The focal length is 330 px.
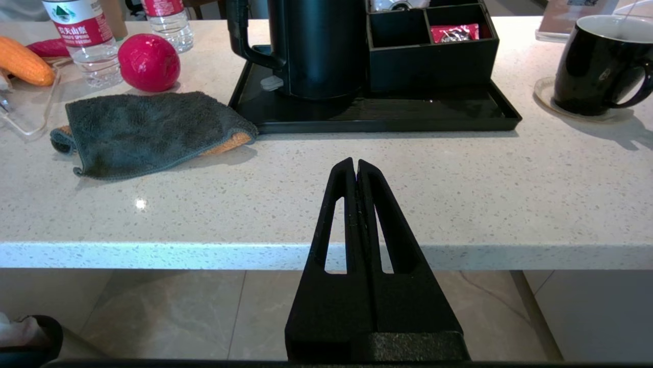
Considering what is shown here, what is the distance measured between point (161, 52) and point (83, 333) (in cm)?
116.7

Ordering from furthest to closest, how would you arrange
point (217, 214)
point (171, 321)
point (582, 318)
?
point (171, 321)
point (582, 318)
point (217, 214)

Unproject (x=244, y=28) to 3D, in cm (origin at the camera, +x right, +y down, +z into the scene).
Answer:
(-9.7, -18.5, 38.9)

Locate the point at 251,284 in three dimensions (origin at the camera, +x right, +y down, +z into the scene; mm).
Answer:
(-286, 374, 1260)

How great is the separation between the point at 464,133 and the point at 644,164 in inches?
7.37

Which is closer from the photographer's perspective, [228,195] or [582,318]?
[228,195]

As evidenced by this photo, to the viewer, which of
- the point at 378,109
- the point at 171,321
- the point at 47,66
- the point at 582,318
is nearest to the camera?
the point at 378,109

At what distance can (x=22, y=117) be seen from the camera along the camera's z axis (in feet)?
1.49

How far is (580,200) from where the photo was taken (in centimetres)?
32.2

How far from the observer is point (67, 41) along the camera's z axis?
0.46 metres

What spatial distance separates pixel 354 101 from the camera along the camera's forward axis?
0.46 metres

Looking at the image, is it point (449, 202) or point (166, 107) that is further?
point (166, 107)

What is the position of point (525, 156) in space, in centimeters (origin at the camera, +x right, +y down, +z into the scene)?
(22.6, -3.5, 37.3)

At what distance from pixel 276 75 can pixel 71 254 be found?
0.32 metres

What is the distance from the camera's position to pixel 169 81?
18.98 inches

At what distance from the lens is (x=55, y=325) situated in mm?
817

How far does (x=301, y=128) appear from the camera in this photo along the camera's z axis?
41.0cm

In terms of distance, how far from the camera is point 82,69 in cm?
49.4

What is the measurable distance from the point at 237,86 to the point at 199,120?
112 mm

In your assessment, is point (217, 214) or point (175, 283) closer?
point (217, 214)

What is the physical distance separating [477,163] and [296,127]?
8.44 inches

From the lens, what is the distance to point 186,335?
1143 millimetres

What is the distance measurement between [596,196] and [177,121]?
1.495 ft
